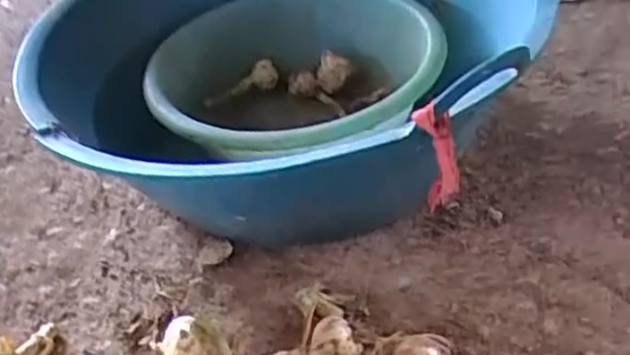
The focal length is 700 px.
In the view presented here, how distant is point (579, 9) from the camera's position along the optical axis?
91.6 cm

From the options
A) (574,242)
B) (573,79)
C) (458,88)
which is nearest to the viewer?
(458,88)

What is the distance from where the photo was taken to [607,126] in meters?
0.747

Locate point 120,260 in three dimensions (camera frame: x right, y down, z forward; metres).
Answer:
(-0.188, 0.080, 0.679)

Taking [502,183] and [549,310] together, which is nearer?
[549,310]

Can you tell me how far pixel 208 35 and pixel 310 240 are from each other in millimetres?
274

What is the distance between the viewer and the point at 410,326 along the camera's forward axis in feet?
1.920

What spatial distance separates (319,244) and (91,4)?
1.204 feet

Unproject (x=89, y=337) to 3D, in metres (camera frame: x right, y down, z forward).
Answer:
(-0.197, 0.140, 0.615)

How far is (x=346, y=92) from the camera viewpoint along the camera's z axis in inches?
31.41

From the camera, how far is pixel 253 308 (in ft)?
2.035

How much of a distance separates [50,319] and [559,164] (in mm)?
515

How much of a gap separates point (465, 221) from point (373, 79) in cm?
21.7

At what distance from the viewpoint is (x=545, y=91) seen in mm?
799

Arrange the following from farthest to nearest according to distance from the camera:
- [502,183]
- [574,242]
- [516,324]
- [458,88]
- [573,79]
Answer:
[573,79] > [502,183] > [574,242] > [516,324] > [458,88]

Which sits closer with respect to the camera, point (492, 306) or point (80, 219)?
point (492, 306)

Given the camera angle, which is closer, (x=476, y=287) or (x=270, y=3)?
(x=476, y=287)

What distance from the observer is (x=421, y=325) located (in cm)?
58.4

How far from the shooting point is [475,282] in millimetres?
613

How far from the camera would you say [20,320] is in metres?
0.643

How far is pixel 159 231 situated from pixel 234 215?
139 mm

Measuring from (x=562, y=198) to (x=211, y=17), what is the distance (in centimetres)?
41.5

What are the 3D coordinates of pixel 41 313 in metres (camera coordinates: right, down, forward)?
(-0.250, 0.124, 0.644)
